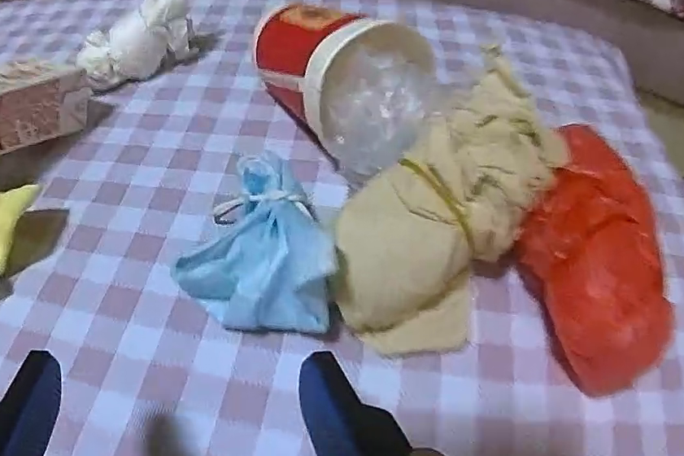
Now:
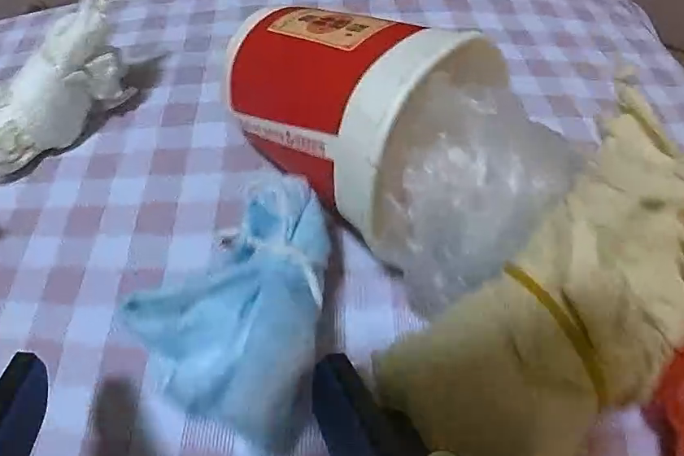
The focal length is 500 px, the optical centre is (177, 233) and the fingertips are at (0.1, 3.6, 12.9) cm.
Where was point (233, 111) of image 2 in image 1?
[257, 67]
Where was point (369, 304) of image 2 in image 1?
[327, 186]
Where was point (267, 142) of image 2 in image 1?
[274, 82]
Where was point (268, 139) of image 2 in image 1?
[272, 84]
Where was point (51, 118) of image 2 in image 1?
[138, 55]
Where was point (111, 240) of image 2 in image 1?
[169, 133]
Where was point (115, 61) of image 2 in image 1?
[188, 27]
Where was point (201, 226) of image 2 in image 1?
[230, 131]
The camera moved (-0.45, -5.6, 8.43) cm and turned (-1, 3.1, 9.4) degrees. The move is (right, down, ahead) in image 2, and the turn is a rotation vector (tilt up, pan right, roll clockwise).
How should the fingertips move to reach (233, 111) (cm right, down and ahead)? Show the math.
In image 1: (257, 67)
Lens distortion: too large to triangulate
Depth ≈ 16.7 cm
Right of the camera = (x - centre x) × depth / focal length = (233 - 177) × 16.7 / 500 = 1.9 cm
Down from the camera = (y - centre y) × depth / focal length = (111 - 233) × 16.7 / 500 = -4.1 cm
From the fingertips = (right, down, depth) - fingertips = (1.9, -4.1, 16.7) - (0.1, 3.6, 12.9) = (1.8, -7.7, 3.8) cm
Between the fingers? no
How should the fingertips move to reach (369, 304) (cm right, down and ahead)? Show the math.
In image 1: (327, 186)
Lens distortion: small
Corrected for the turn = (327, 186) rotated by (1, -3.1, -9.4) degrees = (288, 157)
Shift in y = 157 - 304 = -147 px
Pixels from centre = 157 - 233 = -76 px
Depth = (focal length × move down - pixels from centre × move ahead) / shift = (500 × (-5.6) - (-76) × 8.43) / (-147) = (-2800 - (-640.68)) / (-147) = -2159.32 / (-147) = 14.7 cm
Right of the camera ≈ 6.0 cm
Down from the camera ≈ 2.2 cm
From the fingertips = (right, down, depth) - fingertips = (6.0, 2.2, 14.7) - (0.1, 3.6, 12.9) = (5.9, -1.4, 1.8) cm
Between the fingers? no
